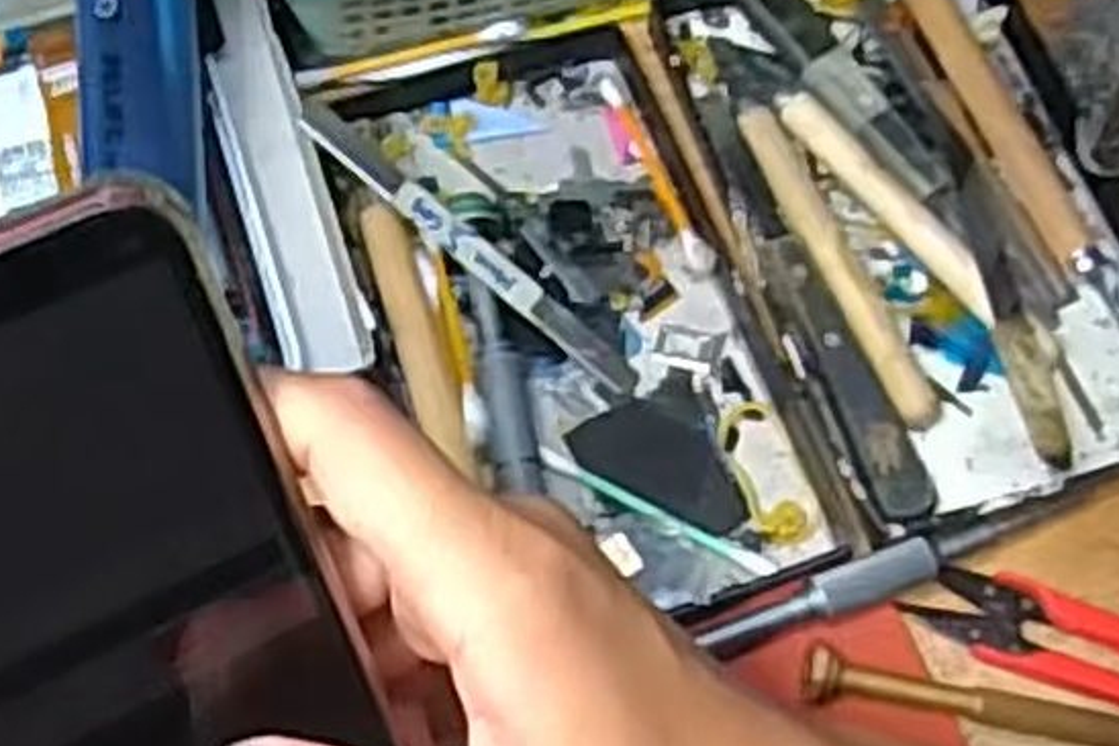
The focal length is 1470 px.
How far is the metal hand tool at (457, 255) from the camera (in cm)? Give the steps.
Opposite edges: (302, 108), (634, 394)
Real size parallel to the image plane ~ 11.9 cm
Size in pixels = sqrt((634 - 302)**2 + (394 - 108)**2) = 438 px
Depth = focal length * real size / size in pixels = 1470 * 11.9 / 438 = 39.9 cm
